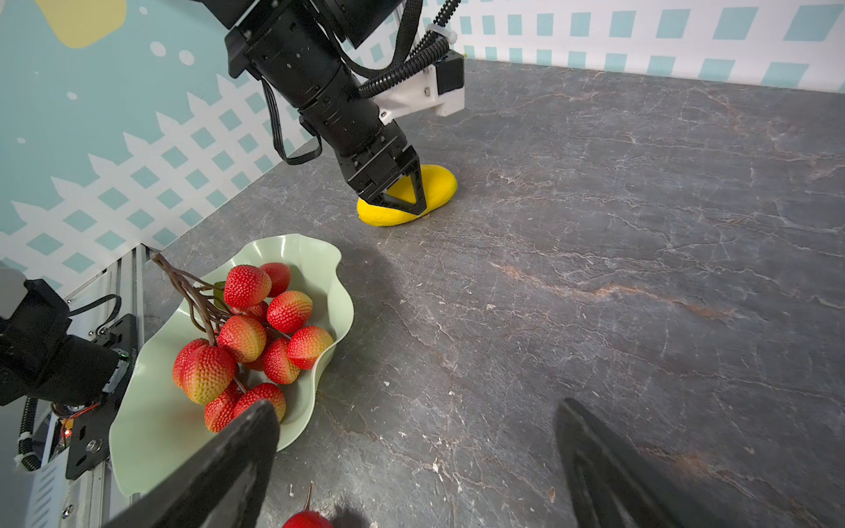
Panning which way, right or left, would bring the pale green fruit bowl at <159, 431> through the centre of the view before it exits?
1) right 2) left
2

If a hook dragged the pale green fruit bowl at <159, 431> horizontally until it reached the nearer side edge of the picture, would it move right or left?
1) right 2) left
2

